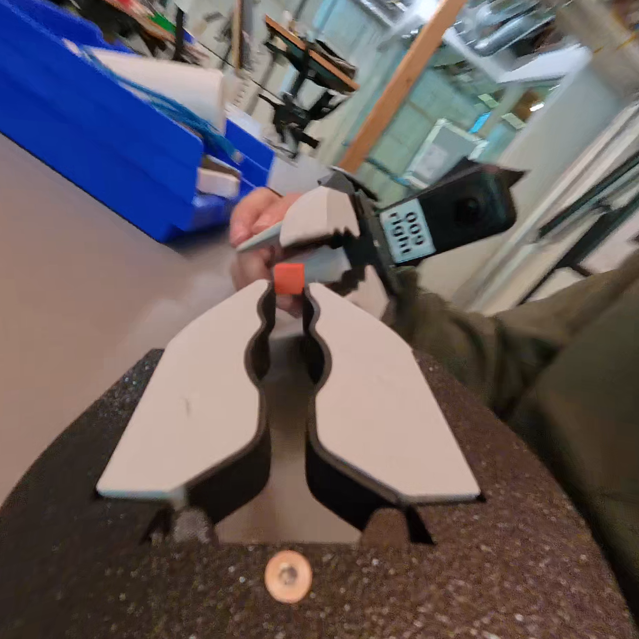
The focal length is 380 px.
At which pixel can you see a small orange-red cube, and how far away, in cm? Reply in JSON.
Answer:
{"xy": [288, 278], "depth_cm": 13.3}

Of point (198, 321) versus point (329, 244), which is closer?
point (198, 321)

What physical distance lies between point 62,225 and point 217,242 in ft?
0.552

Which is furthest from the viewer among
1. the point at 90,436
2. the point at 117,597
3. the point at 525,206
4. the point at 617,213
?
the point at 525,206

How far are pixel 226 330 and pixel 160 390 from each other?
25 millimetres

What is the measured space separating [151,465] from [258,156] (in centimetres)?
48.8

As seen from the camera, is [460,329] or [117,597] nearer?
[117,597]

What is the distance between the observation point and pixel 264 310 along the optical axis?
111 millimetres

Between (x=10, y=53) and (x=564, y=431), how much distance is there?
55.1 centimetres

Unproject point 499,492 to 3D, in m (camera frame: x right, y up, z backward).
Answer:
(0.030, -0.029, -0.066)

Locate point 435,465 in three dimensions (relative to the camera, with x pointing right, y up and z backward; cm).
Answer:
(2.0, -2.6, -6.9)

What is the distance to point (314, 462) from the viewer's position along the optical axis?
0.073 m

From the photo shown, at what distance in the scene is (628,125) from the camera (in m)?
3.429

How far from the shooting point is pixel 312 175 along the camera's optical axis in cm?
127.5

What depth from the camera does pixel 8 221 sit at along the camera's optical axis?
24.3cm

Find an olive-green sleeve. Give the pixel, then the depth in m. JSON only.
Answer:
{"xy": [594, 379], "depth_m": 0.329}

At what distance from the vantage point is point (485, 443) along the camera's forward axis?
74 mm

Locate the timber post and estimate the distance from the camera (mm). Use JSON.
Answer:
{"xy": [420, 44], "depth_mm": 3519}

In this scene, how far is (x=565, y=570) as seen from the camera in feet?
0.184

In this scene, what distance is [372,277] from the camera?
8.72 inches
